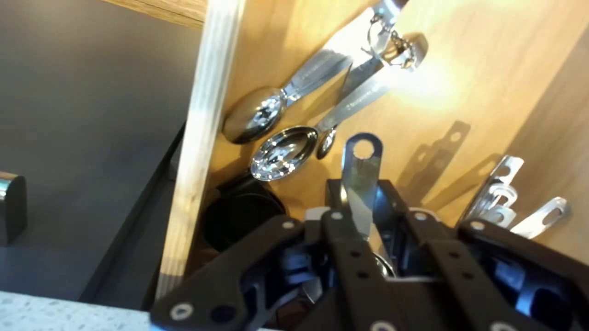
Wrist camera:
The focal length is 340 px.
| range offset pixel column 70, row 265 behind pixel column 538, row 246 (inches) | 2.3 |
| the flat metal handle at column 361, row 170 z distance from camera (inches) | 6.3 |
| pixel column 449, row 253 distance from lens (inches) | 3.9 |
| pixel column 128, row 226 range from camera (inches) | 8.3 |
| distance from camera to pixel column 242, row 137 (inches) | 8.8 |
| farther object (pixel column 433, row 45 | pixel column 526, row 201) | pixel column 526, row 201 |
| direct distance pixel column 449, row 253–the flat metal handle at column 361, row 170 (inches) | 2.6 |
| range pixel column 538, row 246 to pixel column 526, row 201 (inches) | 7.5 |
